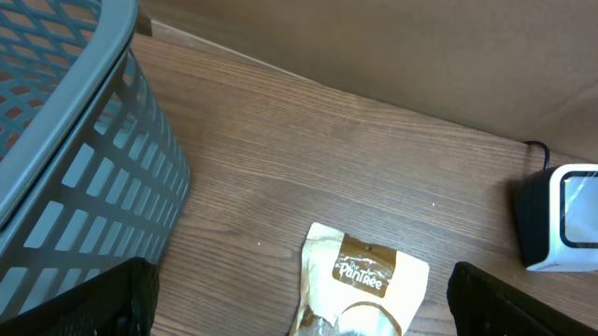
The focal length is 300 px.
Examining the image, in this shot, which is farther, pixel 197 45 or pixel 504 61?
pixel 197 45

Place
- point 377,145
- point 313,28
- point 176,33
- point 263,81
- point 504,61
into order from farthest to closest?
point 176,33
point 263,81
point 377,145
point 313,28
point 504,61

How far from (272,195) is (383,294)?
7.28 inches

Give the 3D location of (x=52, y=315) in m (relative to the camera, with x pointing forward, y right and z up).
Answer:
(0.060, -0.049, -0.029)

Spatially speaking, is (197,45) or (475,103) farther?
(197,45)

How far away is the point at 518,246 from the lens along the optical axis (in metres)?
0.393

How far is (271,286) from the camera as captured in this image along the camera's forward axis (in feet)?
1.223

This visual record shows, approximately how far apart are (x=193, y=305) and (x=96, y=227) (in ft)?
0.649

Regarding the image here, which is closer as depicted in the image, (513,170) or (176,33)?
(513,170)

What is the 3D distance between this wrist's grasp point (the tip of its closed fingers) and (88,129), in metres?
0.141

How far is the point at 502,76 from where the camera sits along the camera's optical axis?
36.3 cm

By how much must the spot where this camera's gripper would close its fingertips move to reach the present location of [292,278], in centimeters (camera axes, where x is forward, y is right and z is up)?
(28.1, -0.8, -10.3)

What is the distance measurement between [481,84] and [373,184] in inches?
7.39

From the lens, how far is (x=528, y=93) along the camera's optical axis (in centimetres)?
37.3

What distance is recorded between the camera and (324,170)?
1.404 feet

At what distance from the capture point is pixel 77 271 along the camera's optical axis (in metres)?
0.201

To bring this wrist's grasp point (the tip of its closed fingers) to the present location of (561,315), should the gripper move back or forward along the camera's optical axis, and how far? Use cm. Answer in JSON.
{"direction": "back", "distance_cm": 3.2}

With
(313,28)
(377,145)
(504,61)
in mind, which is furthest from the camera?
(377,145)

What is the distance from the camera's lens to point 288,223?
40.1cm

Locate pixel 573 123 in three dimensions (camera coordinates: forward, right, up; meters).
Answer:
(0.387, 0.352, 0.058)

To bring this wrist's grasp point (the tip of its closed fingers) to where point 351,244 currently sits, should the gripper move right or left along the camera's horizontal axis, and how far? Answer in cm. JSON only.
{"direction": "right", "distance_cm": 6.5}

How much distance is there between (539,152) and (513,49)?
0.197m

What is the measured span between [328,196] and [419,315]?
18.2cm

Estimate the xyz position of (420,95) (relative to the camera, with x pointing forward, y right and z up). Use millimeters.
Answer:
(445, 177, 107)

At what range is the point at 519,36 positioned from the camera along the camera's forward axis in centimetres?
31.2

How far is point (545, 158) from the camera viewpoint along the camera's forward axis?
437 millimetres

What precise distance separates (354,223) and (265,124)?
19.2 centimetres
